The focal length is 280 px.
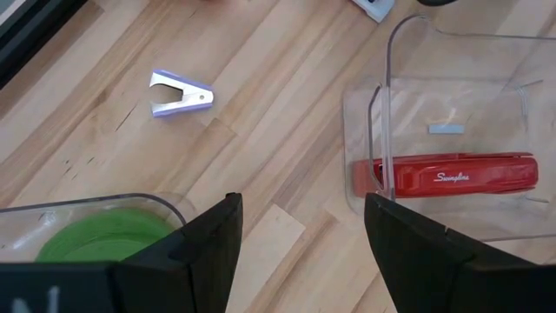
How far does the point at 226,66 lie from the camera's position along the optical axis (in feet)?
0.898

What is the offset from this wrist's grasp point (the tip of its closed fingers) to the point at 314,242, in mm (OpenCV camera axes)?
(24, 65, 176)

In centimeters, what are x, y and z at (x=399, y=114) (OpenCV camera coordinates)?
(12.9, -4.9, 30.4)

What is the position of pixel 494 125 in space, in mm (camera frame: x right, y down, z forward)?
(250, -39, 324)

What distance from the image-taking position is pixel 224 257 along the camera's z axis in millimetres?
81

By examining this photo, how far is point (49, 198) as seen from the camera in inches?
9.65

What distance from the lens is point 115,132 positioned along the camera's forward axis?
0.839 feet

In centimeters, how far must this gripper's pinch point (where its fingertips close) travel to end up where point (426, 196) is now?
17.4

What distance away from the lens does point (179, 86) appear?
0.251 m

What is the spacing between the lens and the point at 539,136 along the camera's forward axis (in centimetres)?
33.5

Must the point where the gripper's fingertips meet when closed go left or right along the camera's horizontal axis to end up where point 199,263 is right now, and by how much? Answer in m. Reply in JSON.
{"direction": "left", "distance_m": 0.028}

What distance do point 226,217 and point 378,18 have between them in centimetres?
29.4

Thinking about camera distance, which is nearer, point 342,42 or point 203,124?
point 203,124

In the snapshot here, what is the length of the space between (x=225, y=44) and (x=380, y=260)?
0.248 metres

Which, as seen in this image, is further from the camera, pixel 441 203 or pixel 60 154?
pixel 441 203

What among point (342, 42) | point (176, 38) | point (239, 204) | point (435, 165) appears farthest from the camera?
point (342, 42)

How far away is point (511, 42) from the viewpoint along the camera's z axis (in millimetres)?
331

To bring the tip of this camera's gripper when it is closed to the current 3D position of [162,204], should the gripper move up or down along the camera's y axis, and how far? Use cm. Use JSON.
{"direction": "down", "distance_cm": 2.3}

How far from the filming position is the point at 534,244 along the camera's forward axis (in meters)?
0.330

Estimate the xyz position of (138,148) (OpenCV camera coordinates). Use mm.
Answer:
(-131, -10, 259)

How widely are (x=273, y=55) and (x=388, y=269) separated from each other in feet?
0.795

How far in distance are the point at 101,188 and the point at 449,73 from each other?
1.247ft

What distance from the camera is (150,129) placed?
26.1 cm

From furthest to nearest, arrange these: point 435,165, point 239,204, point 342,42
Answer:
point 342,42 → point 435,165 → point 239,204

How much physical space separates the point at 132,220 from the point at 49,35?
0.589 ft

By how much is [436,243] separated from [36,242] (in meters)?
0.309

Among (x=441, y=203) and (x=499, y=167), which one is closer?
(x=499, y=167)
